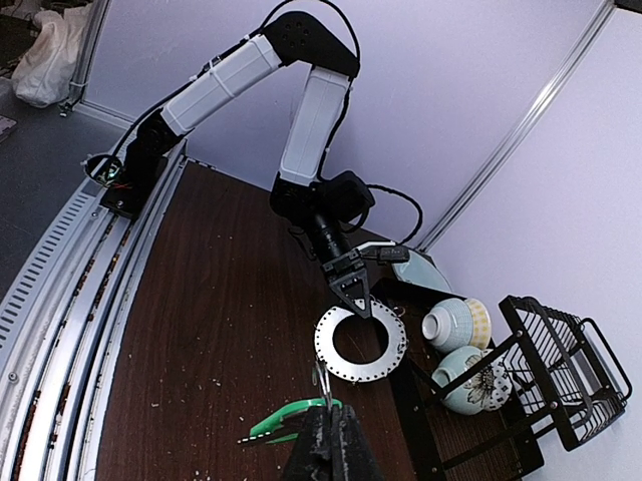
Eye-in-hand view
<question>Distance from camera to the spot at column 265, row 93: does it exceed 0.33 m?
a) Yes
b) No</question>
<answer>a)</answer>
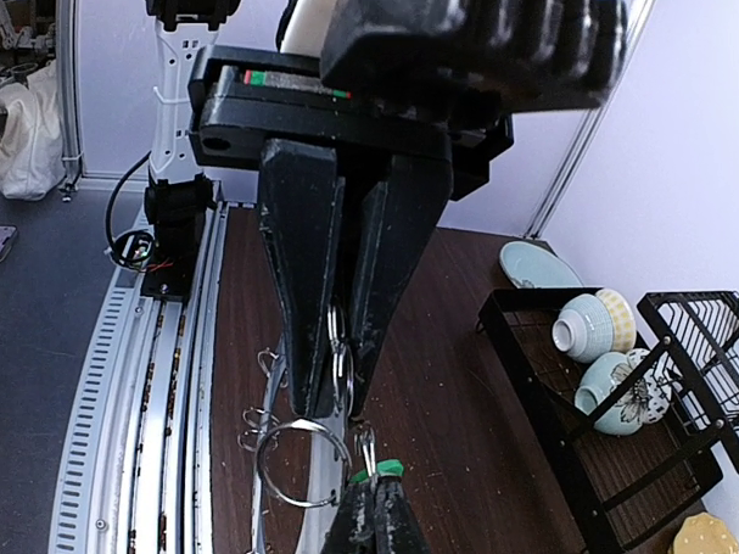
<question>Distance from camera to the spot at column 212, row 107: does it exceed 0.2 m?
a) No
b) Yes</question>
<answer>a)</answer>
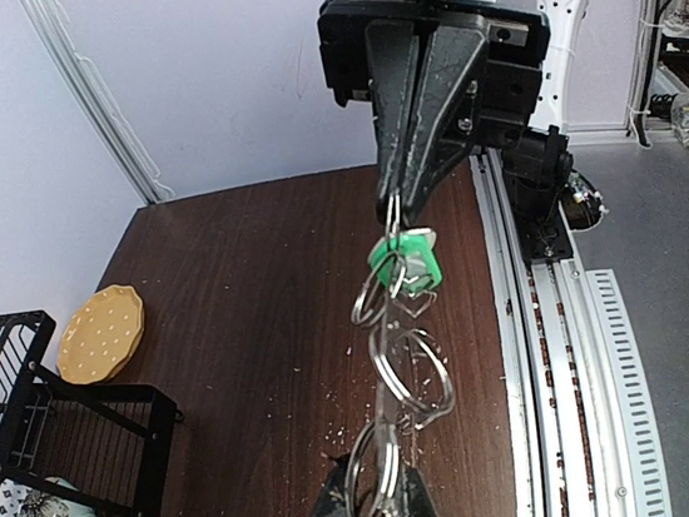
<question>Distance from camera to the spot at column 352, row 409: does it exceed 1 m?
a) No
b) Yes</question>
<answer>a)</answer>
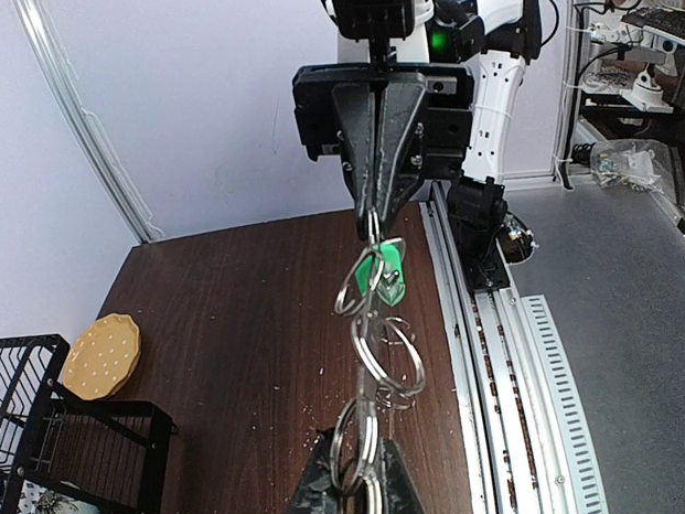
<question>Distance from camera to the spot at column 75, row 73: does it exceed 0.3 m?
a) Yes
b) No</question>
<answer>a)</answer>
